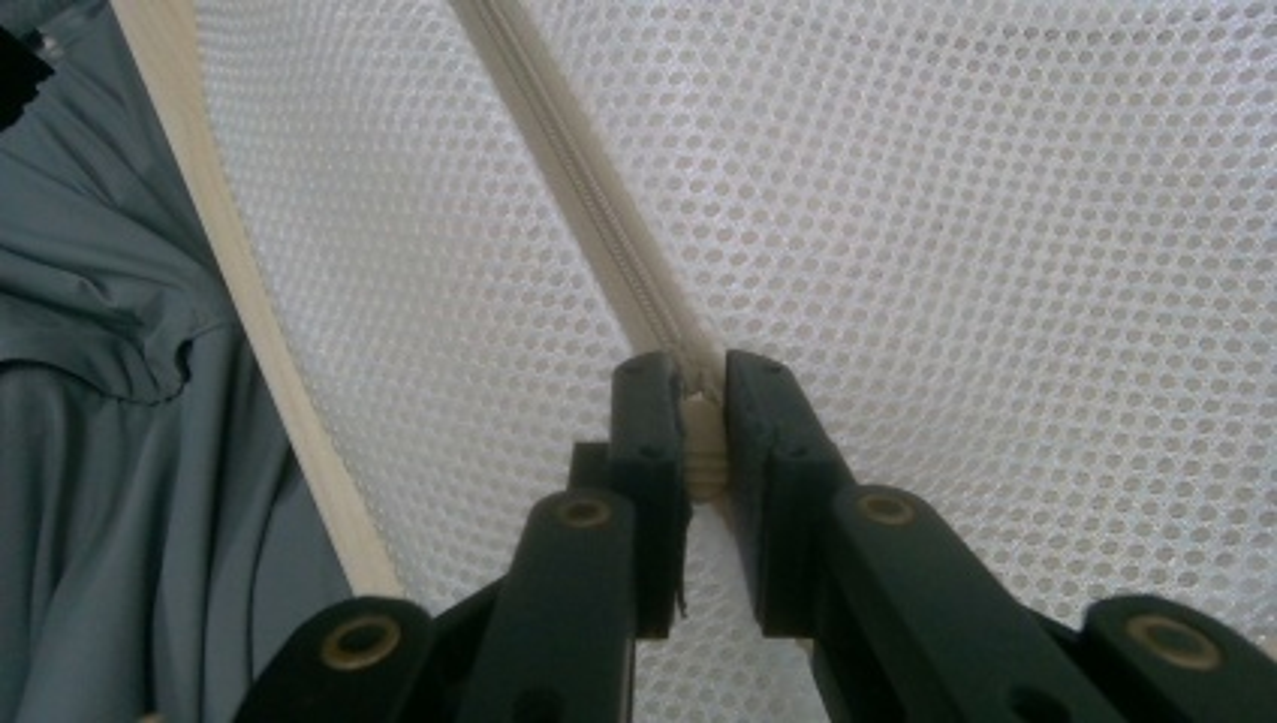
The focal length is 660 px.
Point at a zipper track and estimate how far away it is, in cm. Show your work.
Position in the image: (612, 236)
Edges: (563, 213), (619, 182)
Size in pixels = √((619 − 563)² + (213 − 182)²) = 64 px
Actual size ≈ 1.4 cm
Depth = focal length × actual size ÷ size in pixels = 660 × 1.4 ÷ 64 = 14.4 cm
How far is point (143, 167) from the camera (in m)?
0.259
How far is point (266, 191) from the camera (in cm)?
17.0
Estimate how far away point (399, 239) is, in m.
0.152
